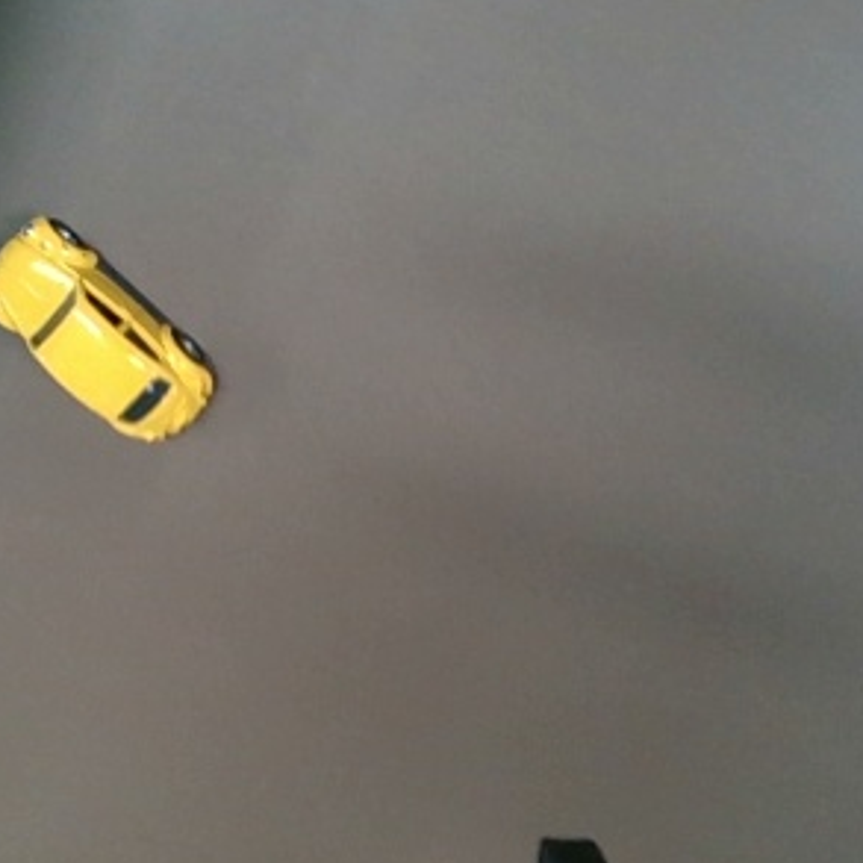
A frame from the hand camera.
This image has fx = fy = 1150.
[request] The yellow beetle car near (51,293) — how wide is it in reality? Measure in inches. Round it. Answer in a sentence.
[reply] A gripper closing on the yellow beetle car near (51,293) needs an opening of about 2 inches.
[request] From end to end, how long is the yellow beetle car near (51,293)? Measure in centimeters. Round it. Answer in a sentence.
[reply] Judging from the image, the yellow beetle car near (51,293) is about 11 centimeters long.
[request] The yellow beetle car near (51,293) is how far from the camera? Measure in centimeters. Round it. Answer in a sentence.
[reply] The z-distance from the camera to the yellow beetle car near (51,293) is 47 centimeters.
